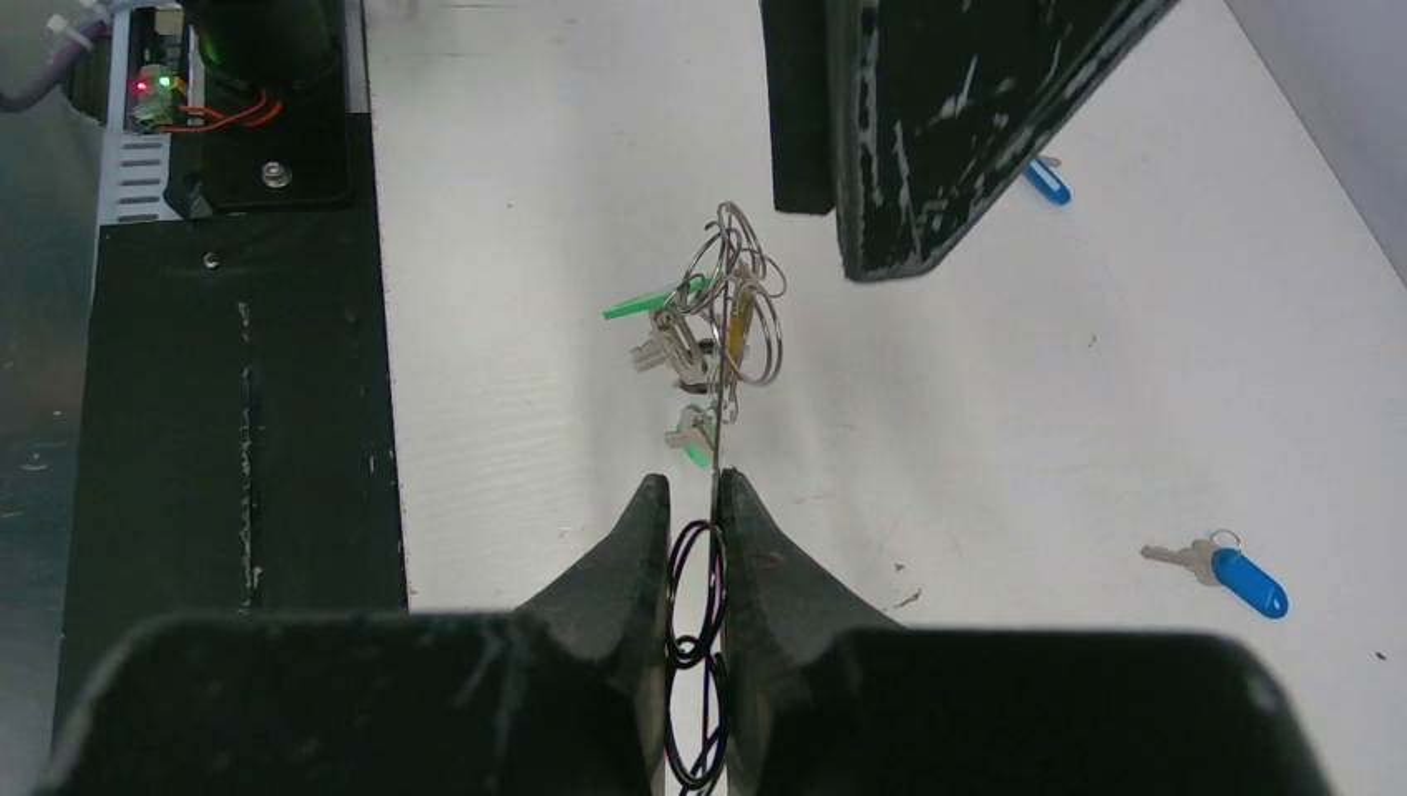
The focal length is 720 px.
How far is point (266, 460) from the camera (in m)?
0.322
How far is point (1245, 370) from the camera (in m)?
0.460
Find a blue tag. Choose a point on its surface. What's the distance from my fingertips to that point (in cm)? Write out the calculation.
Where the fingertips would meet: pixel (698, 490), depth ≈ 14.9 cm
Blue tag: pixel (1243, 576), depth ≈ 38.8 cm
Forward = object depth - fingertip depth = 38.8 - 14.9 = 23.9 cm
Right of the fingertips ≈ 29.6 cm
Down from the fingertips ≈ 7.6 cm
Total distance = sqrt(forward^2 + right^2 + down^2) = sqrt(23.9^2 + 29.6^2 + 7.6^2) = 38.8 cm
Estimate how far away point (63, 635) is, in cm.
28.2
